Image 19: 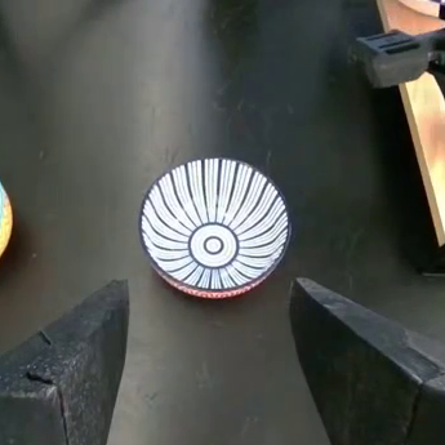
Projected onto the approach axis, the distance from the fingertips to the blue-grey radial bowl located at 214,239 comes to 25.5cm.
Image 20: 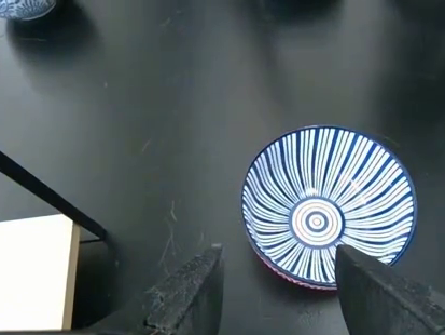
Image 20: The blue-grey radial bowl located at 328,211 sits 18.4cm from the gripper's fingertips.
